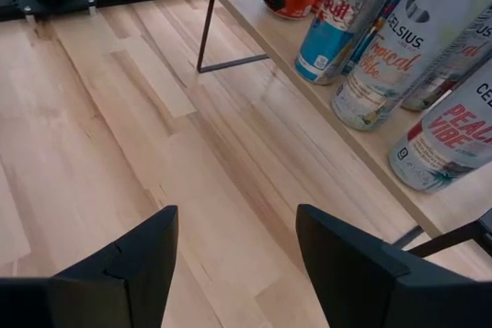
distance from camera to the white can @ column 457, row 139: 22.4 centimeters.
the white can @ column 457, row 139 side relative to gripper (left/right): Right.
